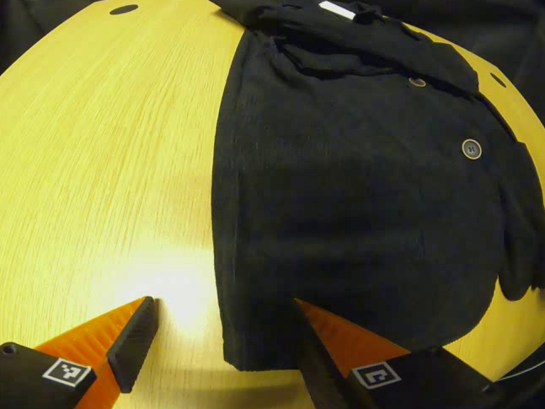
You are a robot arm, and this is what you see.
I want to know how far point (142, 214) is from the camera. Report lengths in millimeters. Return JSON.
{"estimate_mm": 137}
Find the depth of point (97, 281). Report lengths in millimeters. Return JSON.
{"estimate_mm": 113}
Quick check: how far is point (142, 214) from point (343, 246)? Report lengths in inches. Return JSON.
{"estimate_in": 4.5}
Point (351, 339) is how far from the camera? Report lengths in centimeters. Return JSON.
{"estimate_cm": 9.6}
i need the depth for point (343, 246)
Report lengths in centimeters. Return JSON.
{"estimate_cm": 14.6}
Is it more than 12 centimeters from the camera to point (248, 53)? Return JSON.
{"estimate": true}
